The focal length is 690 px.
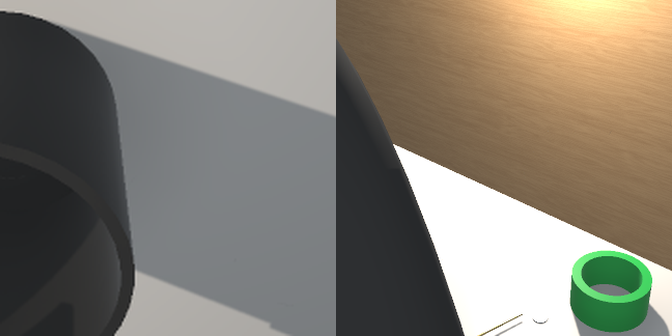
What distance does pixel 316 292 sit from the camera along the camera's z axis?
0.859 ft

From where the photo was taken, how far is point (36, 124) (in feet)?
0.464

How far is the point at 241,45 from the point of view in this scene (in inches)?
8.24

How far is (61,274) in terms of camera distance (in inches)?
7.50

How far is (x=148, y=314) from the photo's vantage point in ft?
0.851
